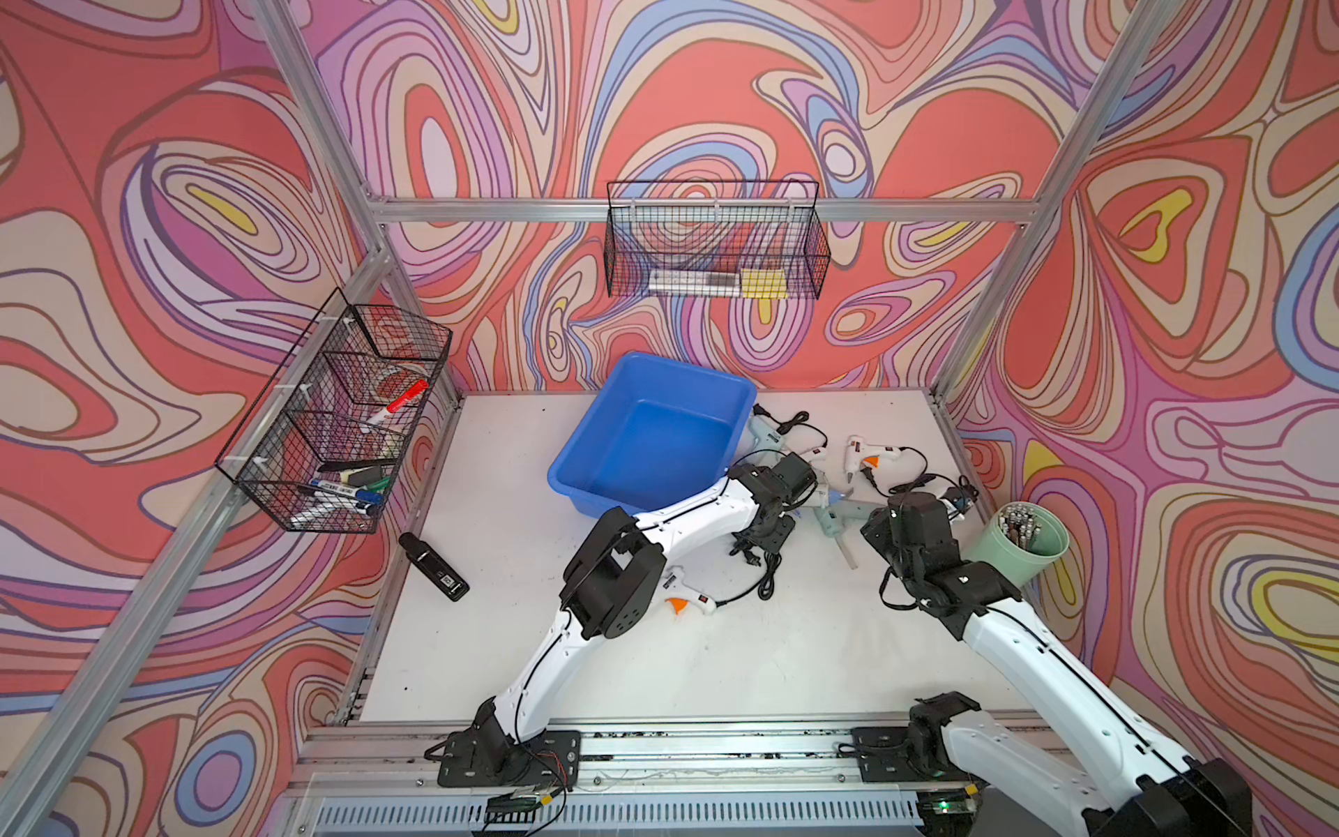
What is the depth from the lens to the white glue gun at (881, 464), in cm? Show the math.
Physical size ≈ 16.0 cm
Edge pixels: (844, 455), (918, 474)
Apparent size = √((918 − 844)² + (474 − 455)²) = 76 px
Focal length ≈ 510 px
Depth = focal length × physical size ÷ apparent size = 510 × 16.0 ÷ 76 = 107.4 cm
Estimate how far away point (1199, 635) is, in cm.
65.3
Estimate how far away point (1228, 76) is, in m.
0.620
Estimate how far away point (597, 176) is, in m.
0.896
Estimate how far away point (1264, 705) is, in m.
0.581
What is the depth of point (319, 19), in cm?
71.7
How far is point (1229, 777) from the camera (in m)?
0.397
